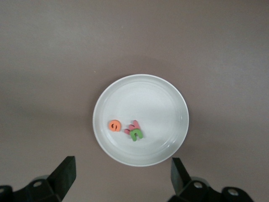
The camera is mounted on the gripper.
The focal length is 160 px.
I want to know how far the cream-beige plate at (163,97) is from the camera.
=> 34.2 centimetres
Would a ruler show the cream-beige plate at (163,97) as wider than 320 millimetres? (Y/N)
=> N
